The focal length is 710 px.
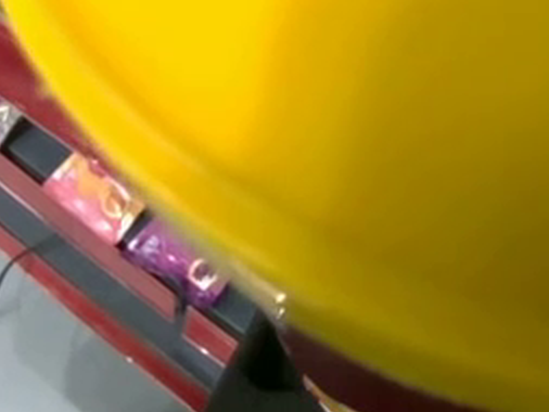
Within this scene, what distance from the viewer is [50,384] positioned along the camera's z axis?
123.1cm

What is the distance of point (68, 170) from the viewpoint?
816mm

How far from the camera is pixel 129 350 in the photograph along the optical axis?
1.184 meters

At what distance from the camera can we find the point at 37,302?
50.29 inches
